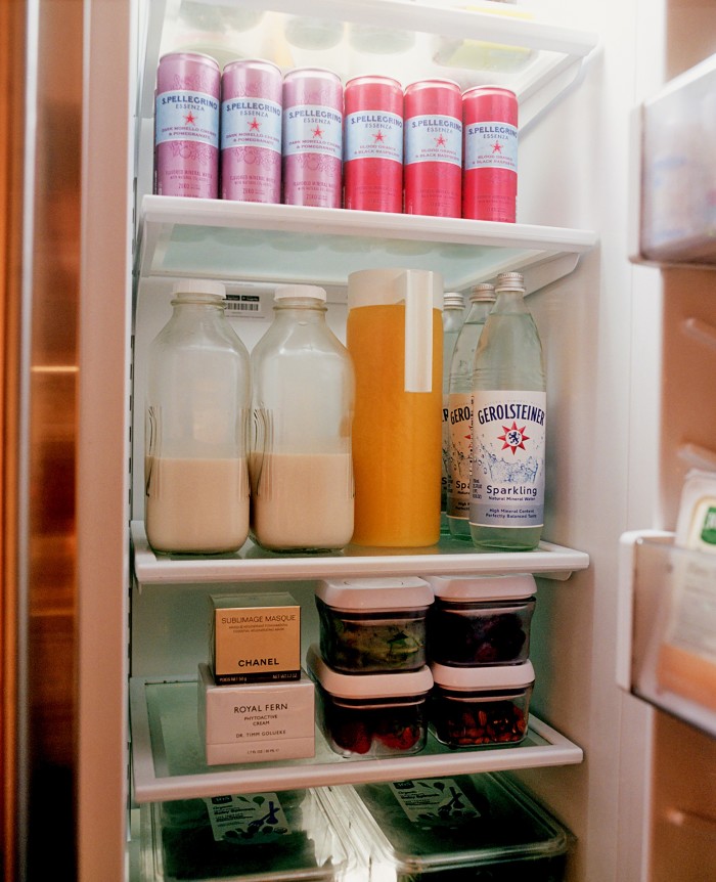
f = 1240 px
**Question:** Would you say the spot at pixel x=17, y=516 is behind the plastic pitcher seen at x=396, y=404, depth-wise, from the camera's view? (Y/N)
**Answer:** N

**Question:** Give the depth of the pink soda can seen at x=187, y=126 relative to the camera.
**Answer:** Around 1.21 meters.

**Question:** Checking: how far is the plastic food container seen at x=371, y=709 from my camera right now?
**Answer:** 1.23 meters or so.

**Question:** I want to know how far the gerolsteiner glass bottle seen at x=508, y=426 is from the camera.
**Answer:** Somewhere near 1.25 meters.

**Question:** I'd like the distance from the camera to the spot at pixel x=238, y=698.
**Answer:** Somewhere near 1.18 meters.

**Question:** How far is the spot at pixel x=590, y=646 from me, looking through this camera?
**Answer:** The spot at pixel x=590, y=646 sits about 1.25 meters away.

